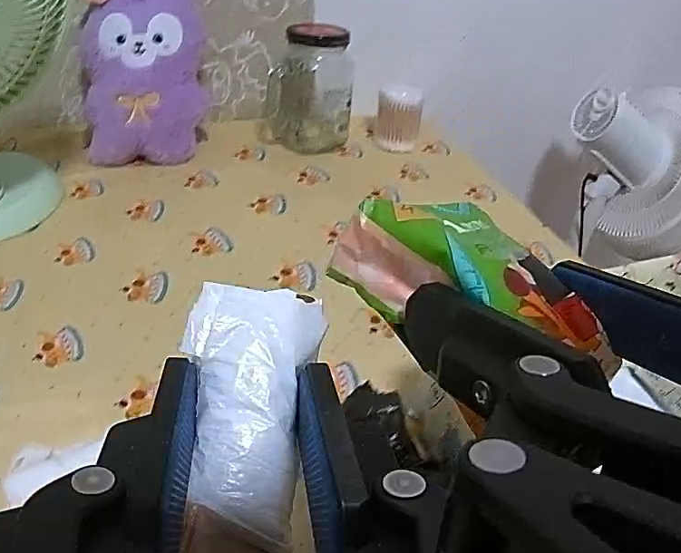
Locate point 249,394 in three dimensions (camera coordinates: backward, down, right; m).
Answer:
(-0.115, 0.025, -0.019)

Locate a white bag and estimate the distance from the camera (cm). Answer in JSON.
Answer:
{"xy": [249, 405], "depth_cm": 11.4}

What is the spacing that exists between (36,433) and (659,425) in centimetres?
32.2

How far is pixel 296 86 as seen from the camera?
59.6cm

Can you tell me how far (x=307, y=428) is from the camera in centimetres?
10.6

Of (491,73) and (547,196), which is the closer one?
(491,73)

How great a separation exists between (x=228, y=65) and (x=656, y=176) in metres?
0.653

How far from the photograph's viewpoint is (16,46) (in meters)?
0.345

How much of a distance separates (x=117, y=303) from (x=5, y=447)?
0.484 feet

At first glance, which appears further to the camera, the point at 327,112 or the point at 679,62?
the point at 679,62

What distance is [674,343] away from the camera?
11.6 cm

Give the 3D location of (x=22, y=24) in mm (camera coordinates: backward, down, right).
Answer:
(-338, -189, -234)

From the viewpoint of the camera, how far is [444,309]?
4.63 inches

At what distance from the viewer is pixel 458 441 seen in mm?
282

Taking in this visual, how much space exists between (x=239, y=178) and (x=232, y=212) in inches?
2.86

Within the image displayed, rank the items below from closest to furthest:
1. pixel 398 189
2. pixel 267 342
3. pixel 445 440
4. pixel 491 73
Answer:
pixel 267 342, pixel 445 440, pixel 398 189, pixel 491 73

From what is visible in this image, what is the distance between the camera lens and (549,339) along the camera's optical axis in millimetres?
99

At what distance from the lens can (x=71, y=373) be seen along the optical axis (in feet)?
1.086
